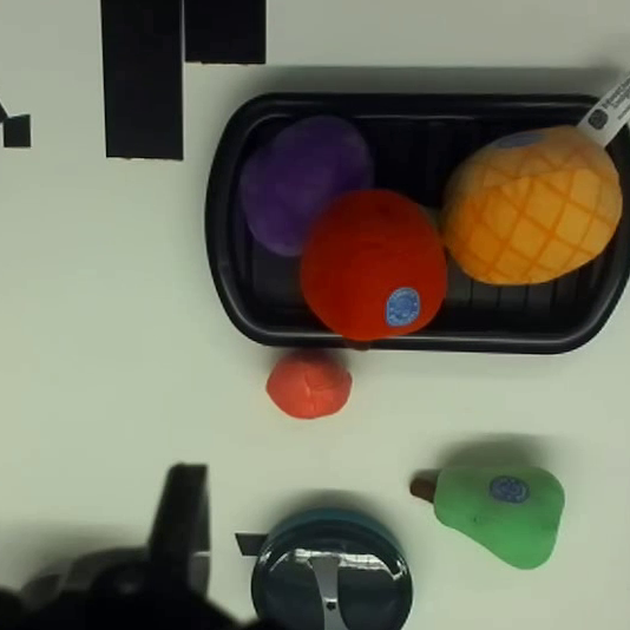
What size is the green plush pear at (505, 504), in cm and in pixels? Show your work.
Actual size ~ 7.8 cm
Edge pixels: (448, 468), (555, 535)
Size in pixels = sqrt((555 - 448)**2 + (535 - 468)**2) = 126 px
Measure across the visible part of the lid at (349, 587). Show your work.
Actual size ~ 11.3 cm
Edge pixels: (267, 539), (404, 619)
Size in pixels = sqrt((404 - 267)**2 + (619 - 539)**2) = 159 px
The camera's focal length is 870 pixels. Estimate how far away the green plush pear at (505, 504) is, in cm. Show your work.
Distance from the camera = focal length * actual size / size in pixels = 870 * 7.8 / 126 = 53.9 cm
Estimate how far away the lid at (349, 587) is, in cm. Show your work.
Distance from the camera = focal length * actual size / size in pixels = 870 * 11.3 / 159 = 61.8 cm
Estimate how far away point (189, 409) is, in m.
0.60
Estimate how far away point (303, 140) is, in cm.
48.8
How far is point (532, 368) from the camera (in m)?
0.57
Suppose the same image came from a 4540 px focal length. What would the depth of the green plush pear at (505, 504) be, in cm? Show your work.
Distance from the camera = focal length * actual size / size in pixels = 4540 * 7.8 / 126 = 281.0 cm
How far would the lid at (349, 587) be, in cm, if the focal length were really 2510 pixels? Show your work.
Distance from the camera = focal length * actual size / size in pixels = 2510 * 11.3 / 159 = 178.4 cm
